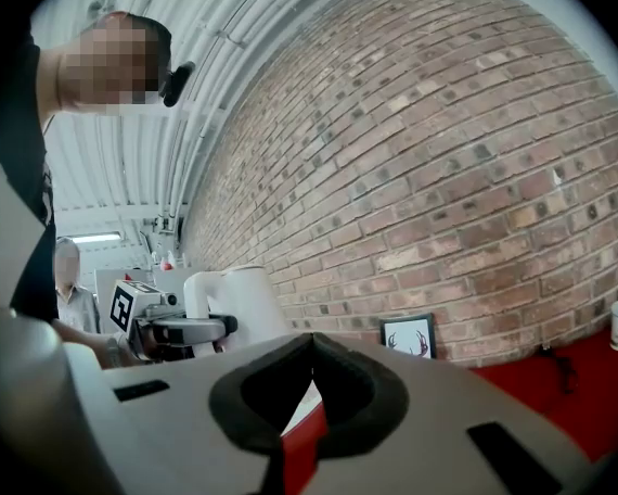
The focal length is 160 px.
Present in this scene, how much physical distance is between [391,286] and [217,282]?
428 millimetres

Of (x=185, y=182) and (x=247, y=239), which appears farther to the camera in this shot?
(x=185, y=182)

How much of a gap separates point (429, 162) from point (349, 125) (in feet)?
0.926

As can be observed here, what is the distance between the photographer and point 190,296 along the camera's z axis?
0.207 meters

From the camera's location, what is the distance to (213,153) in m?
1.321

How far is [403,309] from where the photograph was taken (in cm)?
40.4

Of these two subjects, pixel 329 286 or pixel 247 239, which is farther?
pixel 247 239

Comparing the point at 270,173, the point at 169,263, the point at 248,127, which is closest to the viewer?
the point at 270,173

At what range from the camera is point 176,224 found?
220.7 cm

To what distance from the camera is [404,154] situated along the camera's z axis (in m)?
0.368

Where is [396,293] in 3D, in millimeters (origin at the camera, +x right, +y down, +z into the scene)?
(246, 129, 418)

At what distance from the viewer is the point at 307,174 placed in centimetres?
59.7

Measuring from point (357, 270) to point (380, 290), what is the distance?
92 millimetres

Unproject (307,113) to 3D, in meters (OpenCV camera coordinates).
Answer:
(-0.010, -0.545, 0.566)

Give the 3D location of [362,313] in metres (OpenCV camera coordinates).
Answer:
(0.173, 0.212, 0.492)

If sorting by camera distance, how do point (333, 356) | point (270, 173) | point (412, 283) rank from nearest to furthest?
point (333, 356) < point (412, 283) < point (270, 173)

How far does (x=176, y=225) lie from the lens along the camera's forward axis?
2244 mm

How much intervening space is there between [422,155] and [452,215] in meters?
0.169

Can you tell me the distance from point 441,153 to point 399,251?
277 mm

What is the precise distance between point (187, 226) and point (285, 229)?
2569 millimetres

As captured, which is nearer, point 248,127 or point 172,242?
point 248,127

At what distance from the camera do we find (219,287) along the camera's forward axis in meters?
0.241

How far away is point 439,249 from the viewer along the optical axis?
0.337m
